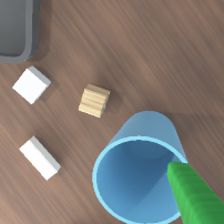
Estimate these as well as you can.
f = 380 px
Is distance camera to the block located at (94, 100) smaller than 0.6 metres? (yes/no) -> Yes.
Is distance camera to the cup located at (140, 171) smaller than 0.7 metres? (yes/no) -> Yes.
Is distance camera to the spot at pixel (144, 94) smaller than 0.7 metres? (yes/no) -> Yes.
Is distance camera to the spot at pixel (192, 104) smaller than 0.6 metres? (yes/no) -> Yes.
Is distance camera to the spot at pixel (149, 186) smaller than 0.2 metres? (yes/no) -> No.
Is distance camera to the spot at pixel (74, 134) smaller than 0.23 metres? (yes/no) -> No.
